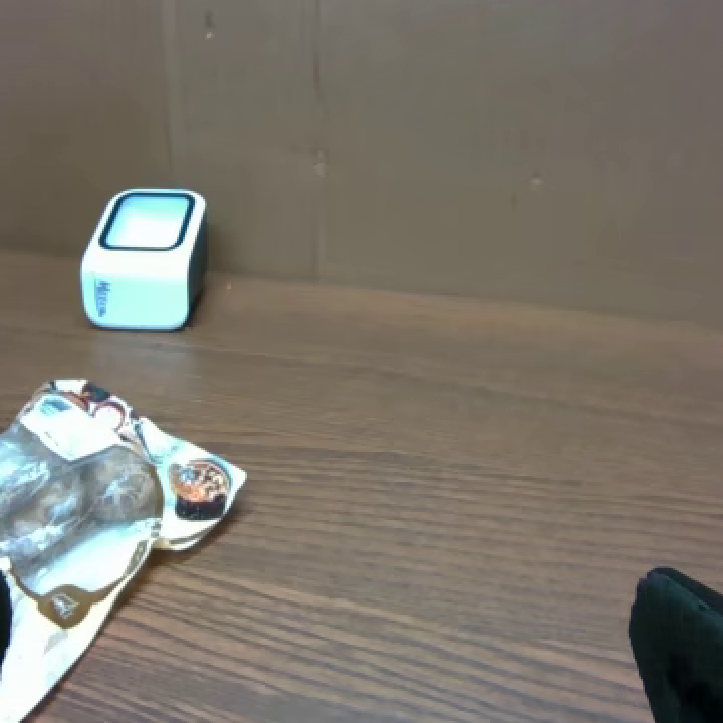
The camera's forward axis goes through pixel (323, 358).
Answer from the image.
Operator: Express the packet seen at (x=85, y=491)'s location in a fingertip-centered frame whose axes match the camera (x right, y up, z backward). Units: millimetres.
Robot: (-120, -32, -233)
